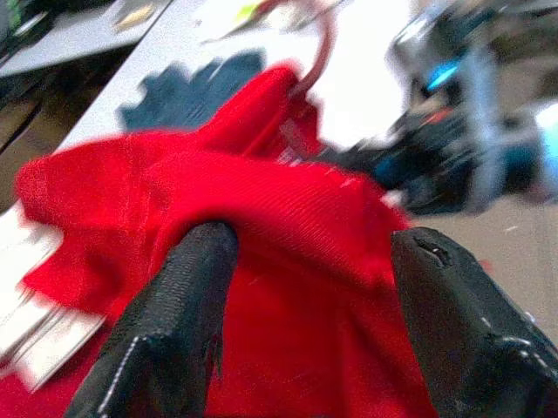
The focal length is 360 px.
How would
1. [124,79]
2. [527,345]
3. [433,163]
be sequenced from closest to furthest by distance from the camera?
[527,345]
[433,163]
[124,79]

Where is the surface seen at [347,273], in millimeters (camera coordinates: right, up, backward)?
(20, -19, -107)

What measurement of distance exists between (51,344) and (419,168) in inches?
12.97

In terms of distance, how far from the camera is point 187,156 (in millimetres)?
117

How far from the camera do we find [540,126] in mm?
181

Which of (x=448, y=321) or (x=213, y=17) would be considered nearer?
(x=448, y=321)

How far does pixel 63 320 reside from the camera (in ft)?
1.027

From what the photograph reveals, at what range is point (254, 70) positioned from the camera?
57.3 cm

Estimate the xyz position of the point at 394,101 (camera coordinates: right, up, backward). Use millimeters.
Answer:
(152, 144, -469)

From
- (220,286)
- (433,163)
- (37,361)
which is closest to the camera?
(220,286)

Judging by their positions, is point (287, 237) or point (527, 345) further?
point (287, 237)

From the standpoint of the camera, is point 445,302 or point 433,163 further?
point 433,163

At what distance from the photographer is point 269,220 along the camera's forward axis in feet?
0.313

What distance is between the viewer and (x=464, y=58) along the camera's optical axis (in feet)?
0.638

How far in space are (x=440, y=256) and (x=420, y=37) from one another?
6.61 inches

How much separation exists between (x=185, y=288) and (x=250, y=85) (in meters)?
0.168

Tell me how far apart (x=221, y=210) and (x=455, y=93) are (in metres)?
0.172

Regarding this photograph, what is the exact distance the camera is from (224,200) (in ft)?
0.311

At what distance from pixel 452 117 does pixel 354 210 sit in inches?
4.58

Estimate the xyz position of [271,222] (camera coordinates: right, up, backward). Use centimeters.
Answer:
(-0.2, -0.4, -9.6)

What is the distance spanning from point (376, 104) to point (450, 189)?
30.8cm

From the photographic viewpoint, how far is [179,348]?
0.192 ft

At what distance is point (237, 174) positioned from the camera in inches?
4.12
